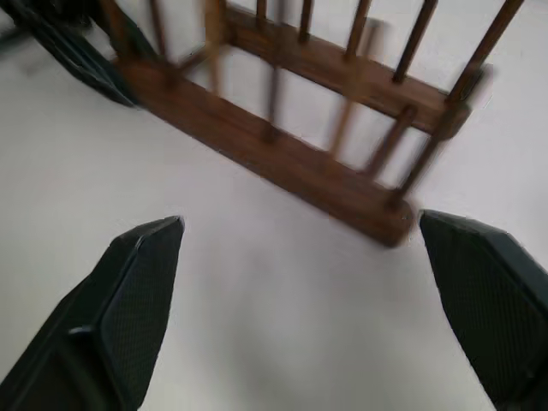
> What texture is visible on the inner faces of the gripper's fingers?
The inner faces have a fine, ridged or grid-like texture.
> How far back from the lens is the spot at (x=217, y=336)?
Depth: 5.6 inches.
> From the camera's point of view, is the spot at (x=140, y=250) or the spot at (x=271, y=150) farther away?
It would be the spot at (x=271, y=150).
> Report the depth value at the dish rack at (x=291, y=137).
It's about 8.0 inches away.
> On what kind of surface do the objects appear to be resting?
A plain, whitish surface
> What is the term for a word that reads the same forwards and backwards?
A palindrome
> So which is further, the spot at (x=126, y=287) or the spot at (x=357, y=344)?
The spot at (x=357, y=344) is the farther one.
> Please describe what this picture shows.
A brown wooden rack with upright dowels rests on a pale surface, with two dark gripper fingers in the foreground and dark cables at the upper left.
